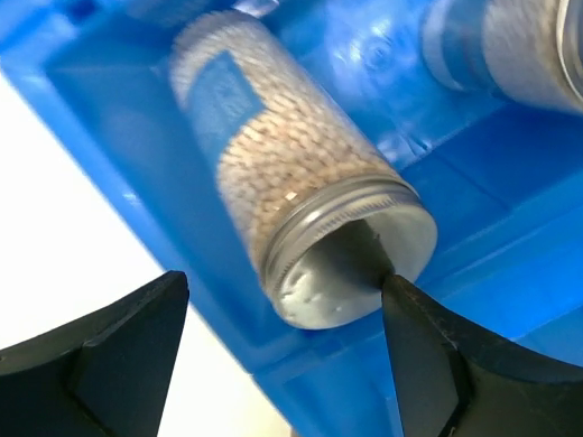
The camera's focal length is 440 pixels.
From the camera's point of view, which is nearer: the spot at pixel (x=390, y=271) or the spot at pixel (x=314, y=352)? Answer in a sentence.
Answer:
Of the spot at pixel (x=390, y=271) and the spot at pixel (x=314, y=352), the one in front from the camera's view is the spot at pixel (x=390, y=271).
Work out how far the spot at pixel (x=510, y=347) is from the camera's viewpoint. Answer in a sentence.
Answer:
From the lens, the spot at pixel (x=510, y=347) is about 0.082 metres away.
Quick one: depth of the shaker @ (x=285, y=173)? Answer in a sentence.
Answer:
The distance from the camera to the shaker @ (x=285, y=173) is 0.146 metres.
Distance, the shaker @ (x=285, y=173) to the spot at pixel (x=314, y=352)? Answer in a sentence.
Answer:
A straight line from the shaker @ (x=285, y=173) to the spot at pixel (x=314, y=352) would be 0.083 metres long.
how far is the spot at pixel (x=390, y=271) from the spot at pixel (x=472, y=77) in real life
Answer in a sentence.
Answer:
The estimated distance from the spot at pixel (x=390, y=271) to the spot at pixel (x=472, y=77) is 0.099 metres.
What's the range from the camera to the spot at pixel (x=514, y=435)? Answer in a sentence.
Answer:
From the lens, the spot at pixel (x=514, y=435) is about 0.056 metres away.
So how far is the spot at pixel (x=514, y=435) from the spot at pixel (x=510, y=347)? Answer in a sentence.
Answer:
The real-world distance between the spot at pixel (x=514, y=435) and the spot at pixel (x=510, y=347) is approximately 0.029 metres.
